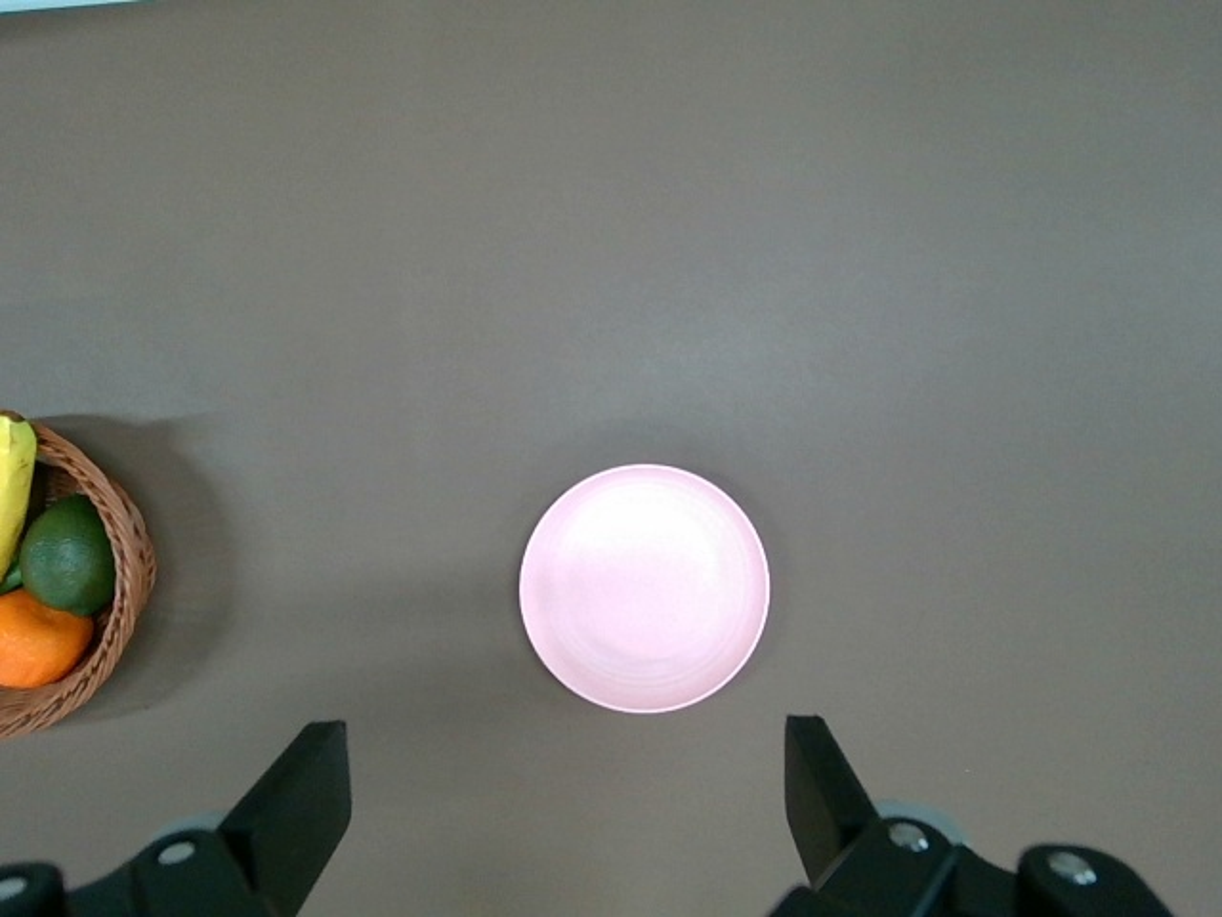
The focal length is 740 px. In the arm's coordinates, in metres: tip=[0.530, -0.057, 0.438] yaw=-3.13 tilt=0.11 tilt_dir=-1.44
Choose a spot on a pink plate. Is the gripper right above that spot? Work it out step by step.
Pink plate: pixel (646, 589)
Where the gripper would land: (605, 534)
Offset right in the picture ≈ 0.032 m
Offset up in the picture ≈ -0.045 m
Picture right, in the arm's axes = (cos(yaw), sin(yaw)) = (cos(-3.13), sin(-3.13)) = (-1.000, -0.012)
Picture up, in the arm's axes = (-sin(yaw), cos(yaw)) = (0.012, -1.000)
Move = offset right · picture right + offset up · picture up = 0.032 · (-1.000, -0.012) + (-0.045) · (0.012, -1.000) = (-0.033, 0.045) m
New position = tip + move = (0.530, -0.057) + (-0.033, 0.045) = (0.497, -0.012) m
Distance to move = √((-0.033)² + 0.045²) = 0.056 m
Lined up (within 0.02 m)? 0.056 ≥ 0.02, so no
